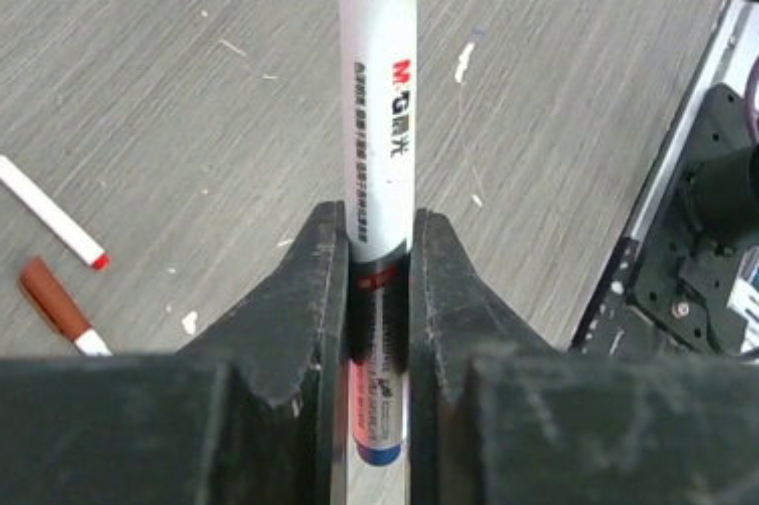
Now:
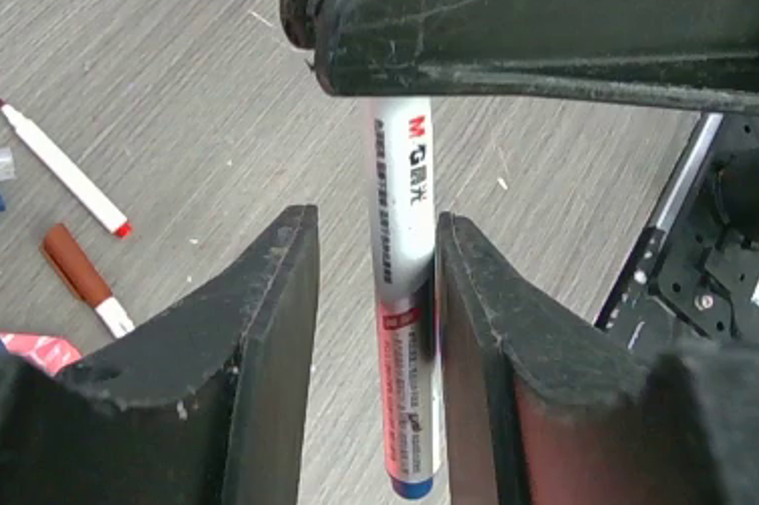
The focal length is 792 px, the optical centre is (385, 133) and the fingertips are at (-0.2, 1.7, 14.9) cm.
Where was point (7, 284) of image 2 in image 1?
out of view
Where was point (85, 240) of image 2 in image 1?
[62, 273]
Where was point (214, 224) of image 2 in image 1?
[191, 252]
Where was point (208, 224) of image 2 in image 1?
[185, 252]
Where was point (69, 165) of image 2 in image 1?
[44, 200]
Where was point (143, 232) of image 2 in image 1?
[121, 263]
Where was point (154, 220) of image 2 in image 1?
[131, 250]
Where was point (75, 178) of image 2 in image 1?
[51, 211]
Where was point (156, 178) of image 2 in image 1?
[132, 208]
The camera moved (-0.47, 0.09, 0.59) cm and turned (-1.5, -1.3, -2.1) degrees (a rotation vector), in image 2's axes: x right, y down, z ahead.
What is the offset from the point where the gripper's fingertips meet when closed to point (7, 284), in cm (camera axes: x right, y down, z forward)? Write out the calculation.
In image 1: out of view, so can't triangulate
Depth ≈ 35.4 cm
Right of the camera ≈ -17.1 cm
Down from the camera ≈ 6.8 cm
From the fingertips = (right, down, depth) − fingertips = (-17.1, 6.8, 35.4) − (-0.2, 1.7, 14.9) = (-16.9, 5.1, 20.5) cm
Is that point where the fingertips would close? no
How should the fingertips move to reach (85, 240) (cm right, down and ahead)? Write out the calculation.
In image 1: (62, 273)
Lens distortion: small
Corrected for the turn = (62, 273) rotated by (1.5, 1.3, 2.1) degrees = (80, 239)
Parallax in x = 80 − 85 = -5 px, too small to triangulate
Depth ≈ 37.3 cm
Right of the camera = (x − centre x) × depth ÷ focal length = (85 − 385) × 37.3 ÷ 792 = -14.1 cm
Down from the camera = (y − centre y) × depth ÷ focal length = (240 − 133) × 37.3 ÷ 792 = 5.0 cm
From the fingertips = (right, down, depth) − fingertips = (-14.1, 5.0, 37.3) − (-0.2, 1.7, 14.9) = (-13.9, 3.3, 22.4) cm
Is that point where the fingertips would close? no
